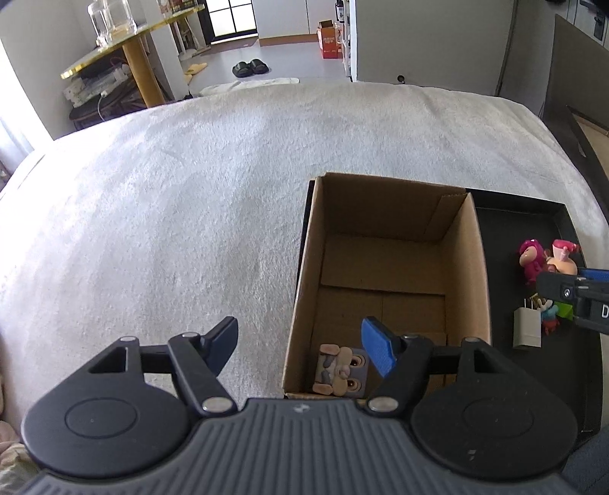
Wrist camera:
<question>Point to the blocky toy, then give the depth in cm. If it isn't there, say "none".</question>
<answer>column 341, row 369, 21.8 centimeters</answer>
